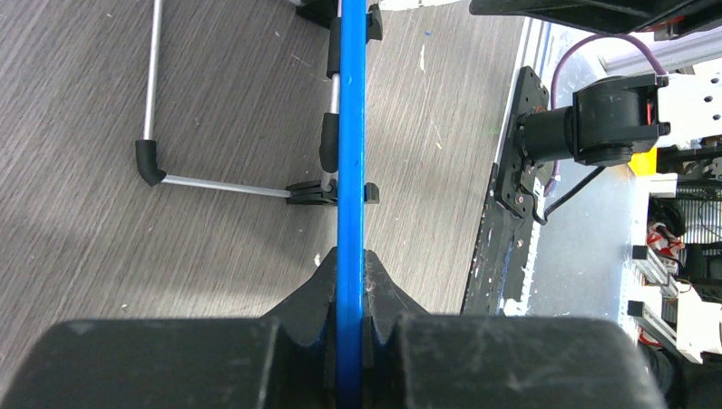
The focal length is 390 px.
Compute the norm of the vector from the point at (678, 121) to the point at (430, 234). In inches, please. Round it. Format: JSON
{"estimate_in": 10}

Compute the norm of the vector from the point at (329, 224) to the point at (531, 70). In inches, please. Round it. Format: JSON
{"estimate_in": 15}

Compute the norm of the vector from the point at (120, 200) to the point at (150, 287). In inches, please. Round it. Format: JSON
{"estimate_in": 2}

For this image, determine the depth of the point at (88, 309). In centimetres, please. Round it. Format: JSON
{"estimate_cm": 20}

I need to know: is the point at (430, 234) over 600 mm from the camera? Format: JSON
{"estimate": false}

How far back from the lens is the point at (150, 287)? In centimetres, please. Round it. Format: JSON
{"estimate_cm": 22}

